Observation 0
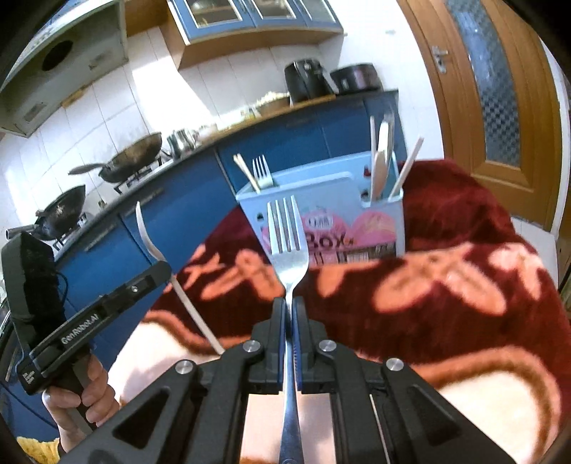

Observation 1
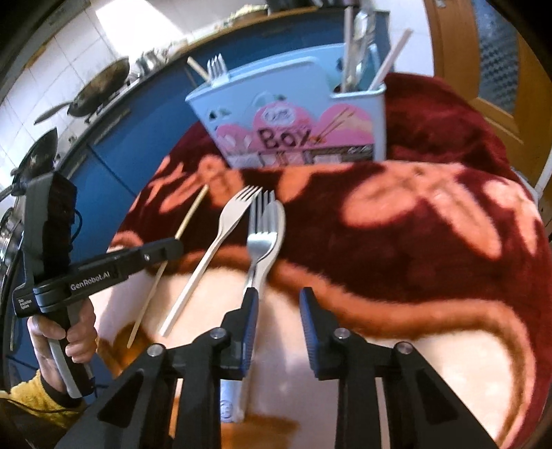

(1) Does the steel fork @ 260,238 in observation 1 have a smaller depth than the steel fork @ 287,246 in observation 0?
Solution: No.
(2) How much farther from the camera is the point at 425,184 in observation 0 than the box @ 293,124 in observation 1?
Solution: 6.0 inches.
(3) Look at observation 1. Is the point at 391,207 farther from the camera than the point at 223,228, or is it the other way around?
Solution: The point at 223,228.
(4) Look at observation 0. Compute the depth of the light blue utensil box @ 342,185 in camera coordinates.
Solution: About 7.9 inches.
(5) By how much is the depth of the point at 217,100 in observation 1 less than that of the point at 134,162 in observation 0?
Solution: 18.5 inches.
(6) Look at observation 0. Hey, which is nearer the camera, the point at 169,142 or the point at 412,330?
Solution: The point at 412,330.
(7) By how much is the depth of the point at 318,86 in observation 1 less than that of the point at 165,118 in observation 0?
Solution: 29.6 inches.
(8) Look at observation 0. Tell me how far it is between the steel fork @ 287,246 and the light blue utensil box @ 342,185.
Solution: About 4.0 inches.
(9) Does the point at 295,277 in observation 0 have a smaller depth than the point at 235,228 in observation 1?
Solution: Yes.
